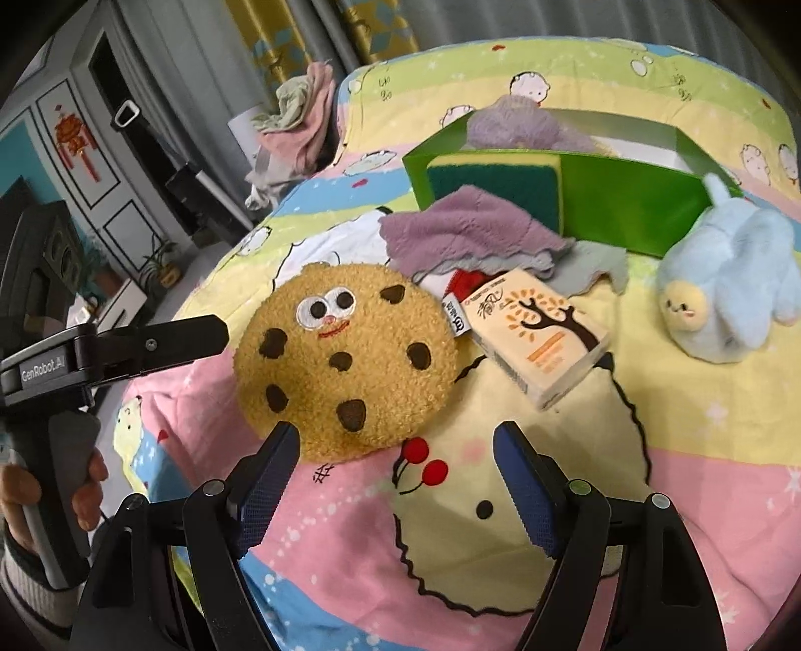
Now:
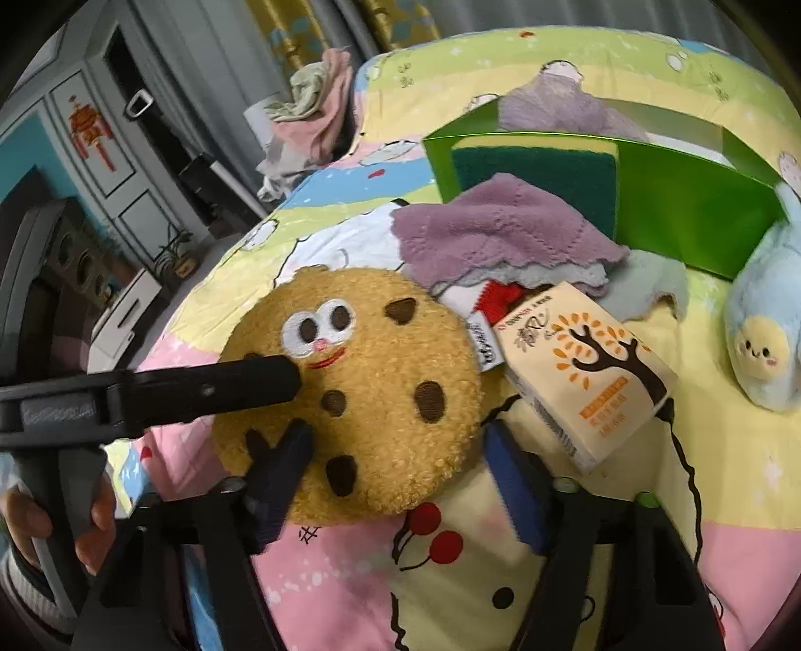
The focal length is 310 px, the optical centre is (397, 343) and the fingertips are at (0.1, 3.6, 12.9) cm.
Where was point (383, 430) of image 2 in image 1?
[386, 377]
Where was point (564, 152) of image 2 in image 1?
[513, 167]
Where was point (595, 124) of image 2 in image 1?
[548, 138]
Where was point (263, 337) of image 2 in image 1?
[281, 315]
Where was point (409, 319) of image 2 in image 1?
[399, 300]
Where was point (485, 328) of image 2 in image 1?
[455, 305]
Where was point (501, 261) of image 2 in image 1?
[466, 254]
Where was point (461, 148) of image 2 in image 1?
[434, 166]
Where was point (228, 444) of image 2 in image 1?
[251, 398]
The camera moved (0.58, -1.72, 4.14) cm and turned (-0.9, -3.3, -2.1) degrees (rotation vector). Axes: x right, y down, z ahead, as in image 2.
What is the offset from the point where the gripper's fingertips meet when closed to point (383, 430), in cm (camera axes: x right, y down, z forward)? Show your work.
Match in image 1: (386, 377)
Lens distortion: small
With the camera's turn undone = (386, 377) rotated by (0.9, 3.3, 2.1) degrees = (403, 372)
Parallax in y = 372 − 430 = -58 px
Pixels from centre = 372 − 343 = 29 px
Depth = (focal length × move down − pixels from centre × move ahead) / parallax = (310 × (-1.72) − 29 × 4.14) / (-58) = (-533.2 − 120.06) / (-58) = -653.26 / (-58) = 11.3 cm
Right of the camera = (x − centre x) × depth / focal length = (383 − 397) × 11.3 / 310 = -0.5 cm
Down from the camera = (y − centre y) × depth / focal length = (430 − 343) × 11.3 / 310 = 3.2 cm
Offset = (right, down, depth) − fingertips = (-0.5, 3.2, 11.3) − (0.1, 3.6, 12.9) = (-0.6, -0.4, -1.6) cm
Between the fingers? yes
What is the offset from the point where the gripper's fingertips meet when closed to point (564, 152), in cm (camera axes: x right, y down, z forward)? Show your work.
Match in image 1: (513, 167)
Lens distortion: too large to triangulate
Depth by eye ≈ 11.1 cm
Right of the camera ≈ 8.0 cm
Down from the camera ≈ -9.1 cm
Offset = (right, down, depth) − fingertips = (8.0, -9.1, 11.1) − (0.1, 3.6, 12.9) = (7.9, -12.7, -1.8) cm
Between the fingers? no
